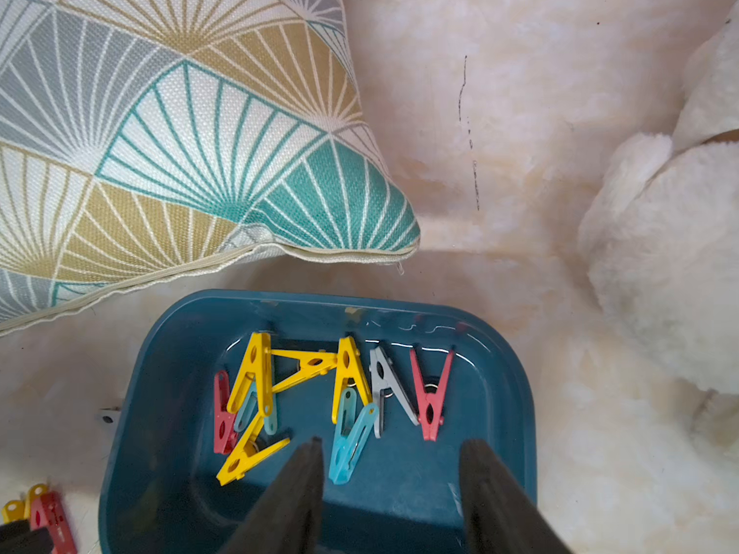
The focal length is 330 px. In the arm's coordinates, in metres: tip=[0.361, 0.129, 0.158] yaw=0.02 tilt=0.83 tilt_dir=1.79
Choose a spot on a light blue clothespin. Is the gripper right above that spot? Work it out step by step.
Light blue clothespin: pixel (349, 442)
Going straight down, the gripper lands at: (430, 433)
Offset right in the picture ≈ -0.055 m
Offset up in the picture ≈ -0.007 m
Picture right, in the arm's axes = (cos(yaw), sin(yaw)) = (cos(0.02), sin(0.02)) = (1.000, 0.020)
Picture up, in the arm's axes = (-sin(yaw), cos(yaw)) = (-0.020, 1.000)
Move = offset right · picture right + offset up · picture up = -0.055 · (1.000, 0.020) + (-0.007) · (-0.020, 1.000) = (-0.055, -0.008) m
Target = tip + move = (0.361, 0.129) + (-0.055, -0.008) = (0.306, 0.121) m
Length of the move = √((-0.055)² + (-0.008)²) = 0.056 m
Lined up (within 0.02 m)? 0.056 ≥ 0.02, so no
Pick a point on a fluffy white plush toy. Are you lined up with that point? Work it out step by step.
Fluffy white plush toy: pixel (719, 228)
Going straight down, the gripper lands at: (430, 433)
Offset right in the picture ≈ 0.130 m
Offset up in the picture ≈ 0.081 m
Picture right, in the arm's axes = (cos(yaw), sin(yaw)) = (cos(0.02), sin(0.02)) = (1.000, 0.020)
Picture up, in the arm's axes = (-sin(yaw), cos(yaw)) = (-0.020, 1.000)
Move = offset right · picture right + offset up · picture up = 0.130 · (1.000, 0.020) + 0.081 · (-0.020, 1.000) = (0.128, 0.084) m
Target = tip + move = (0.361, 0.129) + (0.128, 0.084) = (0.489, 0.213) m
Length of the move = √(0.128² + 0.084²) = 0.153 m
Lined up (within 0.02 m)? 0.153 ≥ 0.02, so no
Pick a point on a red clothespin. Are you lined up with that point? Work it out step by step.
Red clothespin: pixel (225, 435)
Going straight down, the gripper lands at: (430, 433)
Offset right in the picture ≈ -0.155 m
Offset up in the picture ≈ -0.005 m
Picture right, in the arm's axes = (cos(yaw), sin(yaw)) = (cos(0.02), sin(0.02)) = (1.000, 0.020)
Picture up, in the arm's axes = (-sin(yaw), cos(yaw)) = (-0.020, 1.000)
Move = offset right · picture right + offset up · picture up = -0.155 · (1.000, 0.020) + (-0.005) · (-0.020, 1.000) = (-0.155, -0.008) m
Target = tip + move = (0.361, 0.129) + (-0.155, -0.008) = (0.206, 0.121) m
Length of the move = √((-0.155)² + (-0.008)²) = 0.155 m
Lined up (within 0.02 m)? 0.155 ≥ 0.02, so no
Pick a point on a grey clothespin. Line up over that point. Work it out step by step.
Grey clothespin: pixel (385, 381)
Going straight down, the gripper lands at: (430, 433)
Offset right in the picture ≈ -0.030 m
Offset up in the picture ≈ 0.031 m
Picture right, in the arm's axes = (cos(yaw), sin(yaw)) = (cos(0.02), sin(0.02)) = (1.000, 0.020)
Picture up, in the arm's axes = (-sin(yaw), cos(yaw)) = (-0.020, 1.000)
Move = offset right · picture right + offset up · picture up = -0.030 · (1.000, 0.020) + 0.031 · (-0.020, 1.000) = (-0.031, 0.030) m
Target = tip + move = (0.361, 0.129) + (-0.031, 0.030) = (0.330, 0.159) m
Length of the move = √((-0.031)² + 0.030²) = 0.043 m
Already lined up (within 0.02 m)? 0.043 ≥ 0.02, so no
